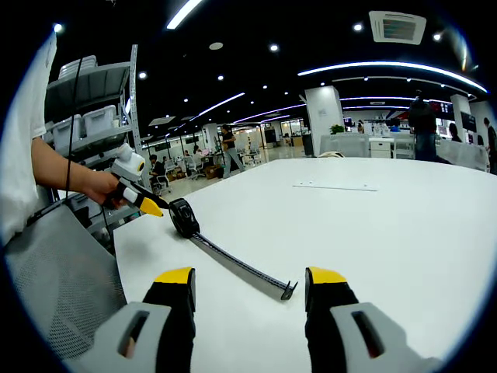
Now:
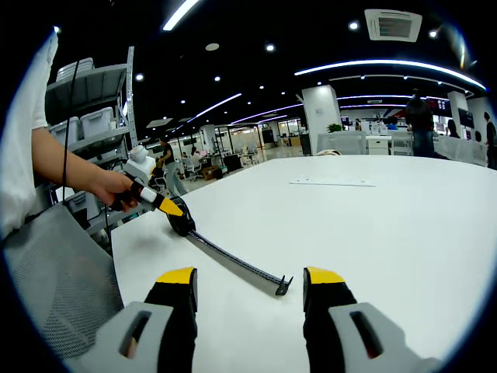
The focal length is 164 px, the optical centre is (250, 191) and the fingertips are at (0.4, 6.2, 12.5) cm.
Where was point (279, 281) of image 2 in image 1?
[284, 286]
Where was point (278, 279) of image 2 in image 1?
[283, 284]
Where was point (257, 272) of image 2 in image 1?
[262, 276]
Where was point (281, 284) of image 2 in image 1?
[286, 288]
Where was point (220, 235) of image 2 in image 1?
[221, 236]
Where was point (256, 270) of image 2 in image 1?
[261, 275]
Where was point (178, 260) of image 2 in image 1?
[181, 262]
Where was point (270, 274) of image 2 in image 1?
[276, 279]
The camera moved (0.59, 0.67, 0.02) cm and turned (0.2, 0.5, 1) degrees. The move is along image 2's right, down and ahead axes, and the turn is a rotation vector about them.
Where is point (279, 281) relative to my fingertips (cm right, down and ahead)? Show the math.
Same point in image 1: (284, 286)
Lens distortion: too large to triangulate
Depth by eye ≈ 17.3 cm
Right of the camera ≈ 3.4 cm
Down from the camera ≈ 10.6 cm
From the fingertips = (right, down, depth) - fingertips = (3.4, 10.6, 17.3) - (0.4, 6.2, 12.5) = (3.0, 4.4, 4.8) cm
Is that point where the fingertips would close? no
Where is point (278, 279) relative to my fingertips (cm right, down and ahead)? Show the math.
Same point in image 1: (283, 284)
Lens distortion: too large to triangulate
Depth by eye ≈ 17.9 cm
Right of the camera ≈ 3.4 cm
Down from the camera ≈ 10.7 cm
From the fingertips = (right, down, depth) - fingertips = (3.4, 10.7, 17.9) - (0.4, 6.2, 12.5) = (3.0, 4.5, 5.4) cm
Is that point where the fingertips would close? no
